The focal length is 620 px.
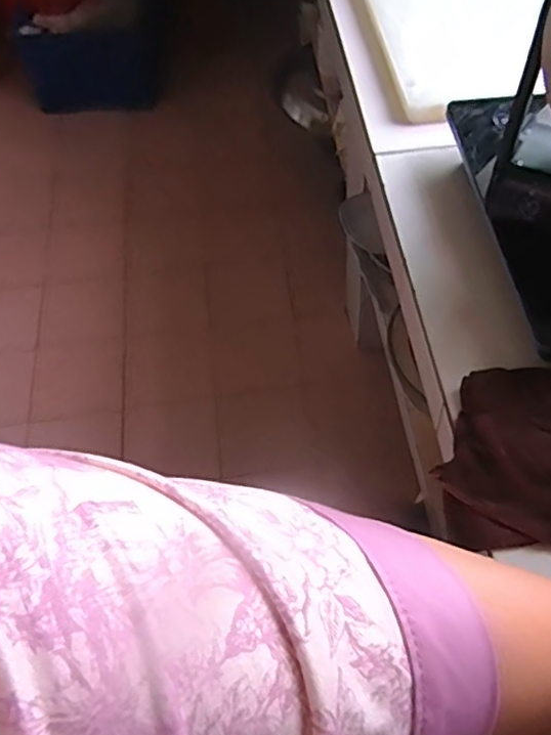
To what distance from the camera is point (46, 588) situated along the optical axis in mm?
132

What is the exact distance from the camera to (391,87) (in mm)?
677

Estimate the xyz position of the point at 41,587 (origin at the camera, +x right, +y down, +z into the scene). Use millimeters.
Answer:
(-48, 46, 132)

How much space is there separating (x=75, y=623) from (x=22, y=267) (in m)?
1.764

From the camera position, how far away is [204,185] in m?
1.812

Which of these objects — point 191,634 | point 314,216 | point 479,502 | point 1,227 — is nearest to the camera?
point 191,634

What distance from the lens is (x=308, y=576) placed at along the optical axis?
0.574ft

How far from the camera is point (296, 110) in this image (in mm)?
1669

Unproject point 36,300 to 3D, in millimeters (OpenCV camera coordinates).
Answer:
(-606, -161, 1741)

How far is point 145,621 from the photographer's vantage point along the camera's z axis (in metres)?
0.140

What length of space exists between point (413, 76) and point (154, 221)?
118.4 cm

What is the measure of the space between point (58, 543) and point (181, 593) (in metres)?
0.030

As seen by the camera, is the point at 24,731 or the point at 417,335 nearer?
the point at 24,731

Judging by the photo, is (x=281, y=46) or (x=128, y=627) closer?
(x=128, y=627)

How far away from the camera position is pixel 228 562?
0.532ft

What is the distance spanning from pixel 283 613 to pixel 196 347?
4.918ft

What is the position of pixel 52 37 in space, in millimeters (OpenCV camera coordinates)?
(-644, -966, 2094)

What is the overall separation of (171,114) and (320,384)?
3.312ft

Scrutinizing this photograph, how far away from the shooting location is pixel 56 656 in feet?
0.417

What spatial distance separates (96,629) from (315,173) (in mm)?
1622

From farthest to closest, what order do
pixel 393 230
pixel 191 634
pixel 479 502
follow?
1. pixel 393 230
2. pixel 479 502
3. pixel 191 634

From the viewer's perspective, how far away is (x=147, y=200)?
1.813 meters
